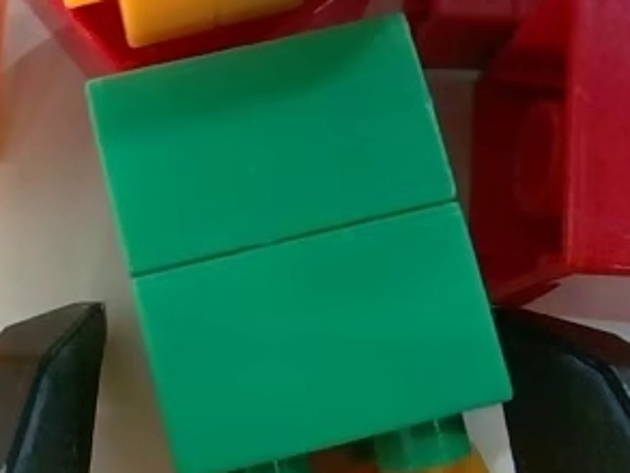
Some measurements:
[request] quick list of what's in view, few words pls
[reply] Green, red and yellow toy bricks, dark gripper fingers, pale surface
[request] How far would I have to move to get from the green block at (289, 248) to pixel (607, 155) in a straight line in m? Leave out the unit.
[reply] 0.032
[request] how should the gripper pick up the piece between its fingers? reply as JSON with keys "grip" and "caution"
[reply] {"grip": "close on opposite sides with moderate force", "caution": "avoid bumping neighbouring pieces, and the stacked parts may separate"}
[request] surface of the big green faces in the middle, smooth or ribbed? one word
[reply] Smooth
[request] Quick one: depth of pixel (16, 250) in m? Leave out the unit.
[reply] 0.101
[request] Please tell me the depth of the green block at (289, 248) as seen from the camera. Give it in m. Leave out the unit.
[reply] 0.084
